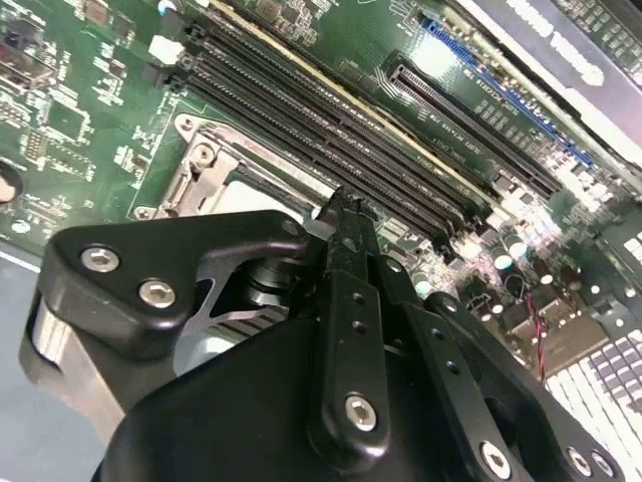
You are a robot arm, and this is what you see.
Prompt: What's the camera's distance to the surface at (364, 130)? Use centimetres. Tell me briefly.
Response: From where the picture was taken, the surface at (364, 130) is about 16.3 cm away.

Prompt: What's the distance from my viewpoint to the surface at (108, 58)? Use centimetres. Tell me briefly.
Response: The surface at (108, 58) appears at a camera distance of 15.5 cm.

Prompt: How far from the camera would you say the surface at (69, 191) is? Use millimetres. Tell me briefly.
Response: Looking through the camera, the surface at (69, 191) is about 193 mm away.

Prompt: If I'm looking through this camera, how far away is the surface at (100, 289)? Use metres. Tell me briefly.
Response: The surface at (100, 289) sits 0.065 m from the camera.

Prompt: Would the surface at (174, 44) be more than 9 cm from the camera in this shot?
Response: Yes.

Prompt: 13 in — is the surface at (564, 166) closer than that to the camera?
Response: Yes.

